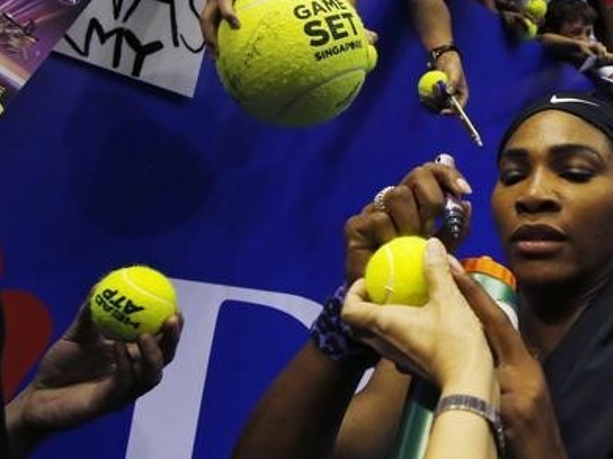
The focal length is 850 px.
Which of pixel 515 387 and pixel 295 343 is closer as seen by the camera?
pixel 515 387

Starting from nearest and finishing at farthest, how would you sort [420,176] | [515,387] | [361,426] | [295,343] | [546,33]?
[515,387]
[420,176]
[361,426]
[295,343]
[546,33]

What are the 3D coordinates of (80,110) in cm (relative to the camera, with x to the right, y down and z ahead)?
(-39, -21, 155)

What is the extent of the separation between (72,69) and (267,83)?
405 millimetres

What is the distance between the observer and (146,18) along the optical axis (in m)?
1.63

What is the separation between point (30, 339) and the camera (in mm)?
1495

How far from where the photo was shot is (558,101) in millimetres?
1310

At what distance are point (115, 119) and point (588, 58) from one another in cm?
208

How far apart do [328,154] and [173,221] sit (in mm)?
521

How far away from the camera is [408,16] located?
232cm

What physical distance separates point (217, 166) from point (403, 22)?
0.82 m

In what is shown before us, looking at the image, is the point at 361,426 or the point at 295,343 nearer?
the point at 361,426

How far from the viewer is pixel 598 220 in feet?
4.00

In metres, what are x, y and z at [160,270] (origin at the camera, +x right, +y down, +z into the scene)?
(-0.28, 0.08, 1.68)

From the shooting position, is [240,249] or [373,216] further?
[240,249]

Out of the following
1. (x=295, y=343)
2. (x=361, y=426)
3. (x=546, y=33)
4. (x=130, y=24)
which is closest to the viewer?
(x=361, y=426)

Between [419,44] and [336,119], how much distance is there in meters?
0.41

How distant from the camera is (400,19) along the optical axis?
2.31 metres

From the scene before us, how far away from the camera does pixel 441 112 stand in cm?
219

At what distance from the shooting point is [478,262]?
103 centimetres

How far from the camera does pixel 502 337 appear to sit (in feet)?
2.64

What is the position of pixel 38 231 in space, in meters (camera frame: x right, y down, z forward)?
(-0.45, 0.00, 1.50)

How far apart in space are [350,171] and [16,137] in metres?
0.91
